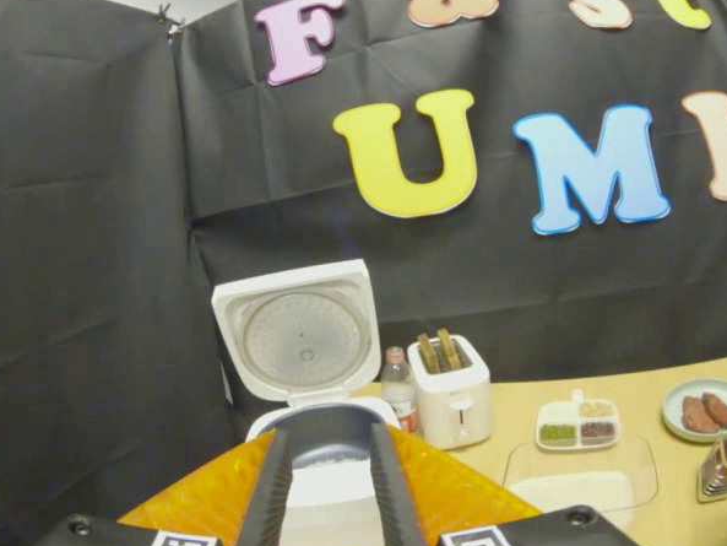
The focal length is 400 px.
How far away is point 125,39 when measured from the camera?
92.5 centimetres

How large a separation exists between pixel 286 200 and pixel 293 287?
54.5 centimetres

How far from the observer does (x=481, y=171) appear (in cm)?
90.0

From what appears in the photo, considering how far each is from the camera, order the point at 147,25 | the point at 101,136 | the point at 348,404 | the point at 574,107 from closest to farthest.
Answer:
the point at 348,404, the point at 574,107, the point at 101,136, the point at 147,25

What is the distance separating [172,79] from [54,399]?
123.2 cm

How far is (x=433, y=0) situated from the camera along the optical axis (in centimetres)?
82.5

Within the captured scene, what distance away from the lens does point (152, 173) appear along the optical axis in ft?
3.379

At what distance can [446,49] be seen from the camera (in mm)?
854

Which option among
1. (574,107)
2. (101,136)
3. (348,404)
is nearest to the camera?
(348,404)

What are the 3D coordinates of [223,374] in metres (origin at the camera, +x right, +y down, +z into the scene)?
(-0.452, 0.385, 1.190)

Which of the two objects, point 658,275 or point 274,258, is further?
point 274,258

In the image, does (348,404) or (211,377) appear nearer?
(348,404)

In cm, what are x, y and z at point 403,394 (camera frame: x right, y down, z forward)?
(8.1, 26.3, 71.4)

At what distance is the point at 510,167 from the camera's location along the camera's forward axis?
2.867 feet

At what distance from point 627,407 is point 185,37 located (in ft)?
6.131

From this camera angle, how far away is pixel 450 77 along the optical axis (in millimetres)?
869

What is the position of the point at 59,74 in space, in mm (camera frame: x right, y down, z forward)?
(-840, -641, 712)

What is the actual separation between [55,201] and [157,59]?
2.462ft

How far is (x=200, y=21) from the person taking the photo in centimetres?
110.0

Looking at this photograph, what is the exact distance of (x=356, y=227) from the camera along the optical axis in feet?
3.378

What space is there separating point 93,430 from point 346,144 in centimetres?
107.4

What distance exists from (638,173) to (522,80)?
1.256ft
